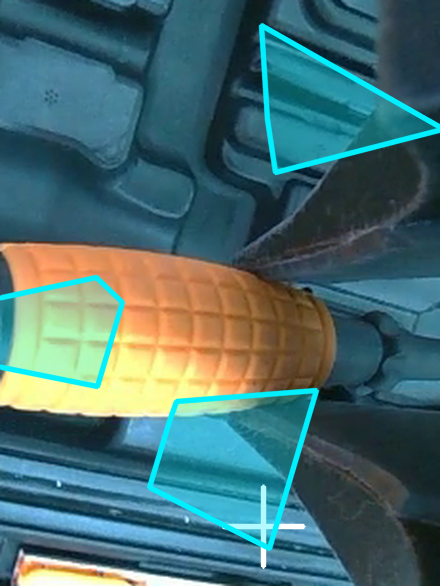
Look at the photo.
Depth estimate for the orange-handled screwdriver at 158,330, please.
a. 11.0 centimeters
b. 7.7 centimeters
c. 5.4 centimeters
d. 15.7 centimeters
a
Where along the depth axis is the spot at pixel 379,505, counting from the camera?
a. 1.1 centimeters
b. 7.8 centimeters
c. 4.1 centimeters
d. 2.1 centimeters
b
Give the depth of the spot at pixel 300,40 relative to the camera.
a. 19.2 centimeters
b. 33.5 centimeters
a
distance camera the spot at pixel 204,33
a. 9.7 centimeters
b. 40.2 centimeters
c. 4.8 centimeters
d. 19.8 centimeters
d
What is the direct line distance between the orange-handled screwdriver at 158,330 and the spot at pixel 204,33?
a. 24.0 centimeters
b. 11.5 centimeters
b
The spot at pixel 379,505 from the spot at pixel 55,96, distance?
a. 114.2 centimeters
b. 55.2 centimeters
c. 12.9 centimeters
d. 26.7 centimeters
c
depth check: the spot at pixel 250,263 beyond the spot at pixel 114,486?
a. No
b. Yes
a
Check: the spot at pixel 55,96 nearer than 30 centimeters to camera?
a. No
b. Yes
b
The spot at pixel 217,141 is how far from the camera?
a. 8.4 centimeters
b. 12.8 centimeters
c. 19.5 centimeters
c
